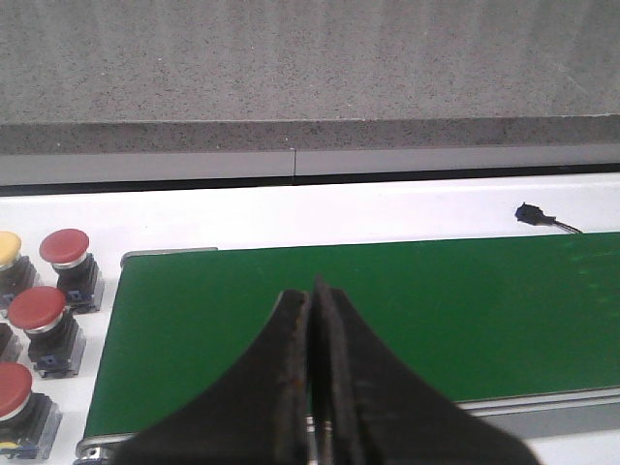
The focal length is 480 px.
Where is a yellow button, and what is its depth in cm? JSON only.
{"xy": [10, 241], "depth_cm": 40.0}
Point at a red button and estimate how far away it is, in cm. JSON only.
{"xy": [63, 246], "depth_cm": 39.9}
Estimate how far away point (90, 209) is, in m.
0.54
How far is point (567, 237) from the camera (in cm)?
44.6
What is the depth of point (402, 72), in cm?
62.6
